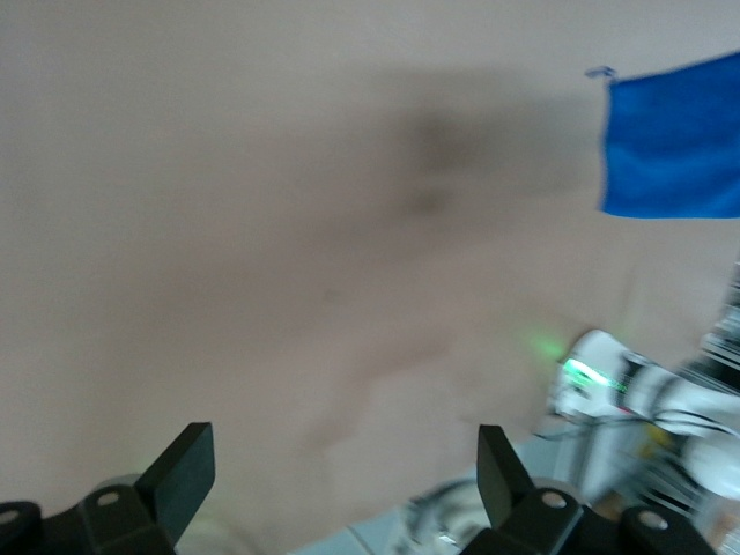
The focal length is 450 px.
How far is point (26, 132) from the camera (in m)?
0.428
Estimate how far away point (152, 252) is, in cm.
52.2
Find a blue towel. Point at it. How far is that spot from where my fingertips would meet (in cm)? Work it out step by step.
Where the fingertips would meet: pixel (345, 451), depth ≈ 16.4 cm
Blue towel: pixel (672, 145), depth ≈ 50.0 cm
Ahead = object depth − fingertip depth = 50.0 − 16.4 = 33.6 cm
Right of the fingertips ≈ 34.7 cm
Down from the fingertips ≈ -21.7 cm
Straight-line distance = √(ahead² + right² + down²) = √(33.6² + 34.7² + (-21.7)²) = 53.0 cm
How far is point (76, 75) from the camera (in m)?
0.433
